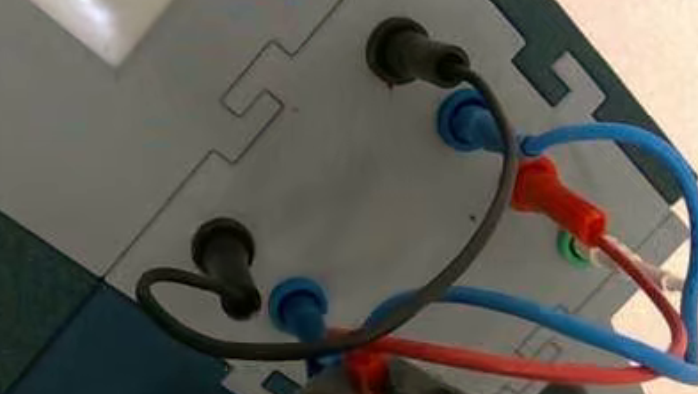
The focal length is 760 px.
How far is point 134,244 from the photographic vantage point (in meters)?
0.16

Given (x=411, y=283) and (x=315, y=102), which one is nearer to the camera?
(x=315, y=102)

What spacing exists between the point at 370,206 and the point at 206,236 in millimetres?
38

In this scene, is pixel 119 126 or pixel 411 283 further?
pixel 411 283

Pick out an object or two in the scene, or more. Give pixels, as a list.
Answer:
- red wire [546, 370]
- black wire [480, 231]

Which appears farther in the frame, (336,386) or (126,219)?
(126,219)

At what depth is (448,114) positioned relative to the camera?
0.17 m

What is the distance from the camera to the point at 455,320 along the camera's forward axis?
0.19 meters

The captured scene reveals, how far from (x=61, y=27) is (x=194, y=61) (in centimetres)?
2.6

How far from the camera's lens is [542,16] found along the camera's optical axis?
0.570ft

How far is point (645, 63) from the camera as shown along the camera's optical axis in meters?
0.29

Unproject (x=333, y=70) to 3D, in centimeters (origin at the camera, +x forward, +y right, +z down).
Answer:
(16.4, -0.4, -2.7)

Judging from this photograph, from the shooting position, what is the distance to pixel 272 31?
0.16 meters

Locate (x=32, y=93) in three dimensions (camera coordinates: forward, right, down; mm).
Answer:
(150, -63, -21)

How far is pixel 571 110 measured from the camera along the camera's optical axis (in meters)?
0.18

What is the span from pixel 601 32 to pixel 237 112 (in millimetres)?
171

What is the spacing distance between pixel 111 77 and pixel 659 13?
0.699 feet

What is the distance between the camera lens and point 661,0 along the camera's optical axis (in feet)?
0.93
